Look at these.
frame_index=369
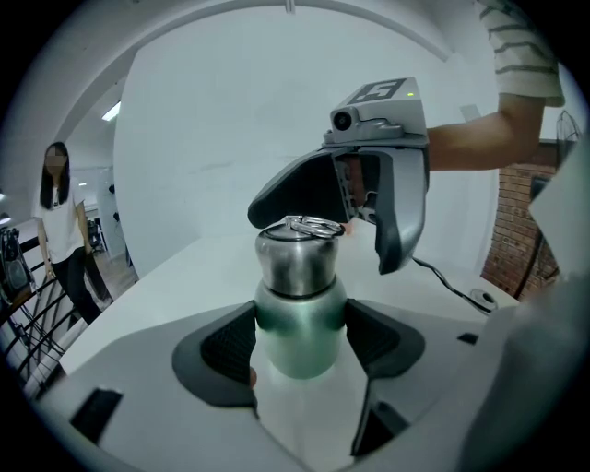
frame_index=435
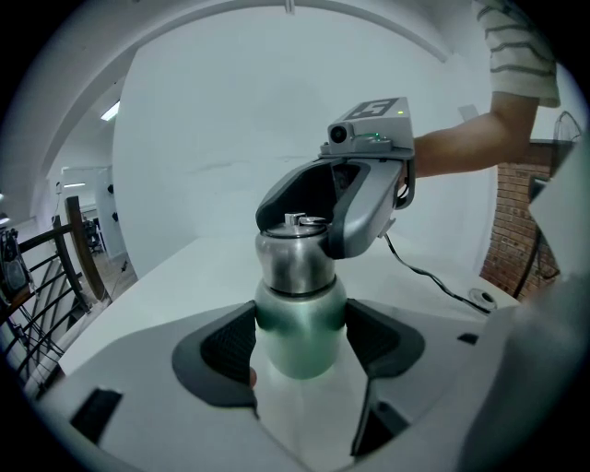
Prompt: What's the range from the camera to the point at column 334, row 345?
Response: Roughly 9.8 centimetres.

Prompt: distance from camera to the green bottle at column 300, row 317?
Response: Roughly 8.3 centimetres.

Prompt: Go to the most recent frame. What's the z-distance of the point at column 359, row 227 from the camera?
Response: Its depth is about 6.2 centimetres.

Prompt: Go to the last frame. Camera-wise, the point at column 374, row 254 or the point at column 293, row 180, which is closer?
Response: It looks like the point at column 293, row 180 is nearer.

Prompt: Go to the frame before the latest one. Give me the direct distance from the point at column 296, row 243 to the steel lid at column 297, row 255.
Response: 0.7 centimetres or so.

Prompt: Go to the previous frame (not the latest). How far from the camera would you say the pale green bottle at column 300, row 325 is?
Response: Its depth is about 8.5 centimetres.

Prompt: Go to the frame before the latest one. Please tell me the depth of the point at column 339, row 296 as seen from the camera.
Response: 9.5 centimetres or so.

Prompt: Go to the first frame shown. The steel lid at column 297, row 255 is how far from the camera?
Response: Depth: 7.8 centimetres.

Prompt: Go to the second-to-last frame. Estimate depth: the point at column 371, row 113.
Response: Around 8.7 centimetres.

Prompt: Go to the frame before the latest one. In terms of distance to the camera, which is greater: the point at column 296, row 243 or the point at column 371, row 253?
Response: The point at column 371, row 253 is the more distant one.

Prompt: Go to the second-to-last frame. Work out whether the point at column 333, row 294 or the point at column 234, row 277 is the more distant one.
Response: I'd go with the point at column 234, row 277.

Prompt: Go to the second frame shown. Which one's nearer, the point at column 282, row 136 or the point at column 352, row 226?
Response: The point at column 352, row 226 is the nearer one.

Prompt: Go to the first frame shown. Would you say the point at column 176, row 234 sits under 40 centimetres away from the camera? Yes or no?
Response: No

